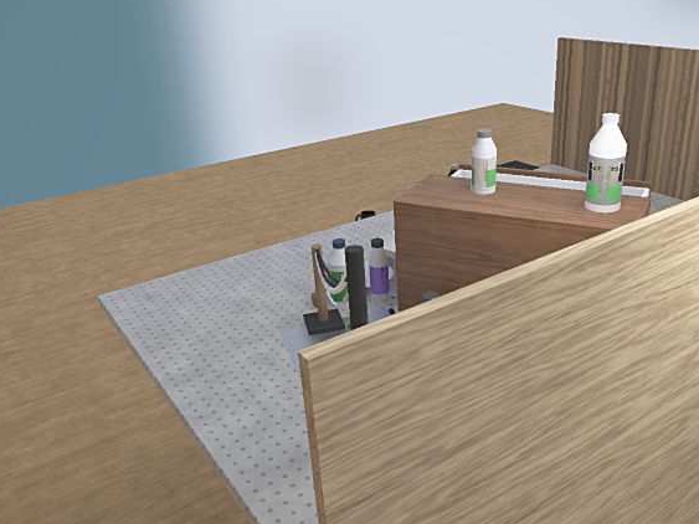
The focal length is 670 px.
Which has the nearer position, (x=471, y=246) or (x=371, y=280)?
(x=471, y=246)

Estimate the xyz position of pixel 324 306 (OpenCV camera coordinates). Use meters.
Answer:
(-0.054, 0.097, 1.494)

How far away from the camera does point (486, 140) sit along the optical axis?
4.615 ft

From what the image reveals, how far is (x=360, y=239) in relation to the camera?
6.448ft

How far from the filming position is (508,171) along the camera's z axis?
164.2 centimetres

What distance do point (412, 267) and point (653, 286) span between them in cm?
63.1

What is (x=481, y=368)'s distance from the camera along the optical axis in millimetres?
771

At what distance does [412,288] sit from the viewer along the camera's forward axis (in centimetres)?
150.5

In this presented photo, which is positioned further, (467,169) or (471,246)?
(467,169)

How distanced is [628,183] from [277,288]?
87.8cm

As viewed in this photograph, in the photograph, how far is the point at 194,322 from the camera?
157.9 centimetres

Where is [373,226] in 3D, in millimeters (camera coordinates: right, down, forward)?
(73, -107, 2048)

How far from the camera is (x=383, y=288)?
1.60m

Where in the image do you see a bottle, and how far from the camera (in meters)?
(483, 163), 1.416 meters

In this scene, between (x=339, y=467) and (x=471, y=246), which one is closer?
(x=339, y=467)

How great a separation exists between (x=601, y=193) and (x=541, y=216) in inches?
4.84

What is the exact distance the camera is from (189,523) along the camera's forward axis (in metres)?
2.13

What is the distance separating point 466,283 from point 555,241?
8.79 inches
